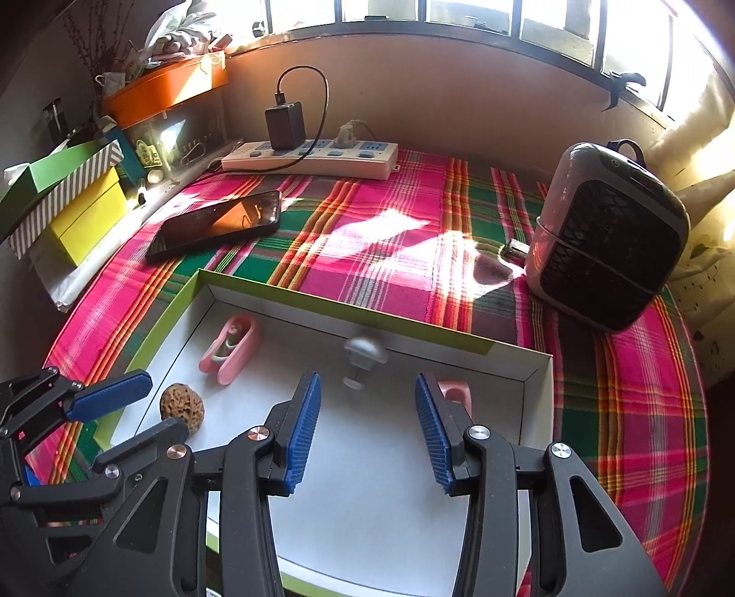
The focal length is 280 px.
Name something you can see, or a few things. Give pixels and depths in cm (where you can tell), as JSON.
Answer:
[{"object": "small heater", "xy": [606, 239]}, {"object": "small grey knob", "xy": [363, 354], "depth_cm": 14.9}, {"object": "dark phone", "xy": [215, 225], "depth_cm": 25.3}, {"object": "bright plaid cloth", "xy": [377, 239], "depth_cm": 24.2}]

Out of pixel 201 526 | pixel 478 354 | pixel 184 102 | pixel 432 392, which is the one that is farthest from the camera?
pixel 184 102

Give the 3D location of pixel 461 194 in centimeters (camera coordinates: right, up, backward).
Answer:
(11.3, 13.4, -30.0)

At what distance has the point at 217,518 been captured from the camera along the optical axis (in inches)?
4.24

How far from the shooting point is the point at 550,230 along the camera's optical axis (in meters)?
0.16

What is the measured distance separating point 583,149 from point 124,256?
1.499 ft

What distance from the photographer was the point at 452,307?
0.20 meters

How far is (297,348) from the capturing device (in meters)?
0.18

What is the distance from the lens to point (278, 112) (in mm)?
288

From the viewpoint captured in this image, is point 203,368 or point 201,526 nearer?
point 201,526

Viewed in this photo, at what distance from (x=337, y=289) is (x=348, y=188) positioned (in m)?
0.15

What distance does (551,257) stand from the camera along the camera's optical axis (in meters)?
0.16

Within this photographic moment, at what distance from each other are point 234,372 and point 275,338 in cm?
3.6

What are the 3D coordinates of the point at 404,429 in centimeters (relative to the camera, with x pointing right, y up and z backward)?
(2.1, -6.7, -14.5)

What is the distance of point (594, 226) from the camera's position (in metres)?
0.13

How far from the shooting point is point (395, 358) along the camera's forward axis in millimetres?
171

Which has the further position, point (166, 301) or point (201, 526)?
point (166, 301)

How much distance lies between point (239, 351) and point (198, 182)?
13.87 inches
